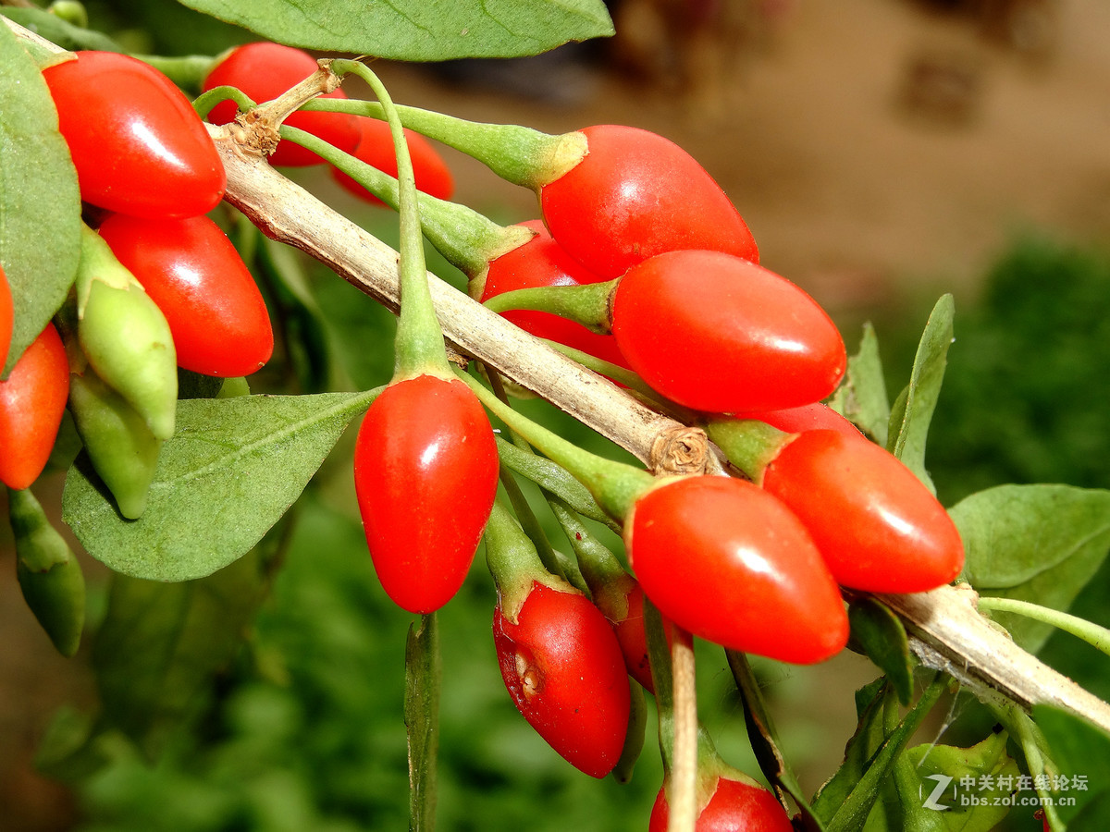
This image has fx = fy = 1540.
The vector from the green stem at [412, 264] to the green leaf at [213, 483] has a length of 2.1 centimeters.
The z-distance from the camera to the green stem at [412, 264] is 10.8 centimeters.
